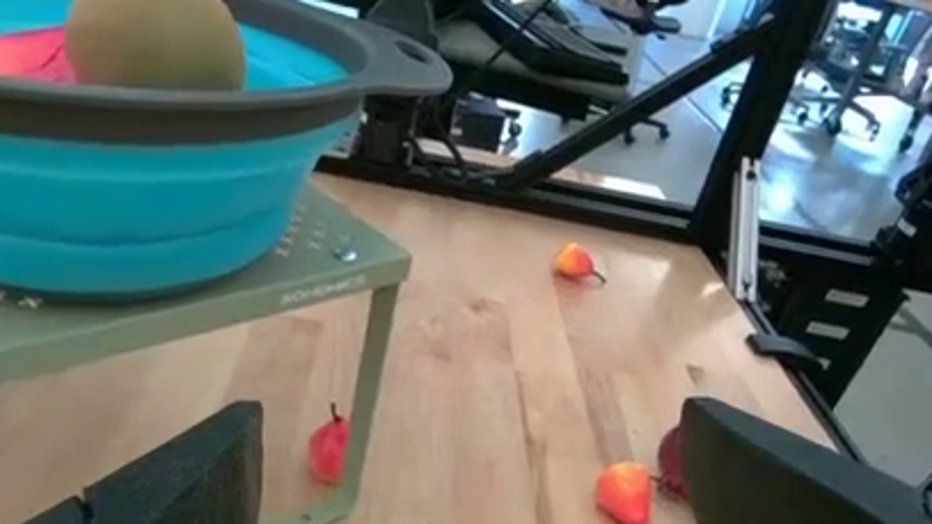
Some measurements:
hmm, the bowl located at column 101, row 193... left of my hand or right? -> left
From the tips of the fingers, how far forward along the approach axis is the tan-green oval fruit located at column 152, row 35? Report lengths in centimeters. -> 13.2 cm
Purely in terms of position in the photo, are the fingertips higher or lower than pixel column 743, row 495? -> higher
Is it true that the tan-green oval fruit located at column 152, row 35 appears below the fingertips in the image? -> no
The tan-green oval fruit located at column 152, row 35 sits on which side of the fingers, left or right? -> left
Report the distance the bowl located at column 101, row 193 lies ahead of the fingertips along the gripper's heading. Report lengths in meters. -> 0.096 m
